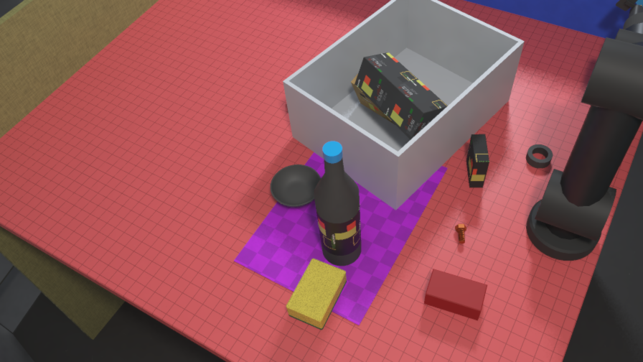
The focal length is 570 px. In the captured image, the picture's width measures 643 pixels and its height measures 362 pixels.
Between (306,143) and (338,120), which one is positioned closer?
(338,120)

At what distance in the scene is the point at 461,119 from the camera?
1.149 m

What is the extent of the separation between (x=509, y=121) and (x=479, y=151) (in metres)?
0.204

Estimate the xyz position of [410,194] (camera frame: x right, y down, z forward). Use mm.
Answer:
(180, 27, 1165)

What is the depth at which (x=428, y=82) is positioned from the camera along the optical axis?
1.358 m

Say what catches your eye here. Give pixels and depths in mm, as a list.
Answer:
- block (455,294): 993 mm
- box (398,93): 1114 mm
- bottle (338,210): 938 mm

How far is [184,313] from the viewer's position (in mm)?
1057

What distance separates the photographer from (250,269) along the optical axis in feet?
3.612

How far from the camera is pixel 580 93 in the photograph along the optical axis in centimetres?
130.9

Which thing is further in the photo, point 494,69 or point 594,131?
point 494,69

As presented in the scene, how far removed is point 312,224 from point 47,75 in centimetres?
78.8

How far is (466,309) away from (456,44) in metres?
0.622

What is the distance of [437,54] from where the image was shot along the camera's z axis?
1372mm

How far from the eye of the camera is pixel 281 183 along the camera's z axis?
1203 millimetres

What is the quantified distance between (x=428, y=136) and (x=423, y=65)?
38.3 cm

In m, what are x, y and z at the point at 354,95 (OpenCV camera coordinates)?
(0.077, -0.200, 1.351)

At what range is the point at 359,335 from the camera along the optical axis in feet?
3.300

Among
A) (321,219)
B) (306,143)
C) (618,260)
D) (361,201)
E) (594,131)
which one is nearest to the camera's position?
(594,131)
